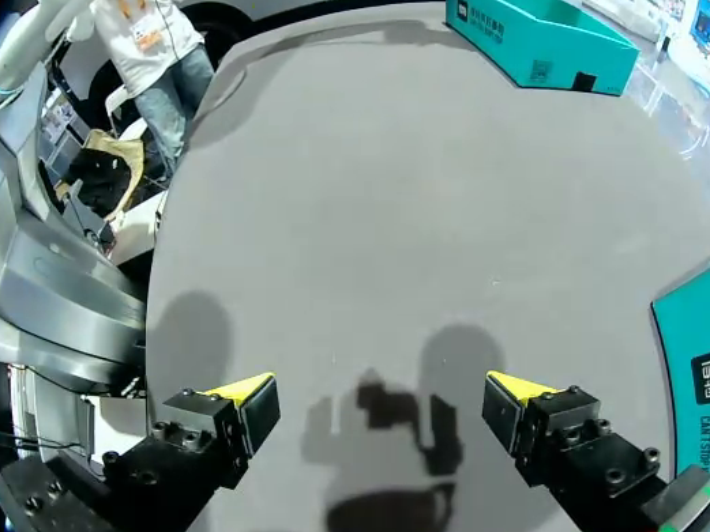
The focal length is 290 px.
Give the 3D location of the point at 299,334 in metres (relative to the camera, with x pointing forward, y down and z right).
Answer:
(0.267, 0.064, -0.054)

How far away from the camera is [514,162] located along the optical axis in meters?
0.303

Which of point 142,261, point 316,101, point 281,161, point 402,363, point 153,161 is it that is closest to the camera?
point 402,363

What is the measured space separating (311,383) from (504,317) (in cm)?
18.7

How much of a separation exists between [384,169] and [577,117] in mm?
351

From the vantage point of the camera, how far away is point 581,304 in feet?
0.727

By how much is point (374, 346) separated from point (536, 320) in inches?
6.09

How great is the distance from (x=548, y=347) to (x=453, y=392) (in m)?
0.100

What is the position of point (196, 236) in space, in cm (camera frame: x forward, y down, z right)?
(34.8, -4.2, -21.4)

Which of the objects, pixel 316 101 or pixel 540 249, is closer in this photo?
pixel 540 249

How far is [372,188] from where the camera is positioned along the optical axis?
0.321 meters

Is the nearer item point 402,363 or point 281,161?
point 402,363

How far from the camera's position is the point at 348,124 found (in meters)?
0.378

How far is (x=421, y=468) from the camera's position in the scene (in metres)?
0.196

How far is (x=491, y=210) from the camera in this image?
282 mm

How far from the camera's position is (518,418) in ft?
0.224

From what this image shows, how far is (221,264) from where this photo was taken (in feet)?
1.047

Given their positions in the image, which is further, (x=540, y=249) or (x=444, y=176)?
(x=444, y=176)

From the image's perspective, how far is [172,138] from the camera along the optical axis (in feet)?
3.065

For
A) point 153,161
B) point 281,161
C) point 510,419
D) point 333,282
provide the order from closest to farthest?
1. point 510,419
2. point 333,282
3. point 281,161
4. point 153,161

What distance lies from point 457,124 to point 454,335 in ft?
0.928

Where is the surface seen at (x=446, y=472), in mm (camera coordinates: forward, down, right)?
(190, 176, 74)

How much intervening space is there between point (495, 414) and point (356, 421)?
0.168 meters
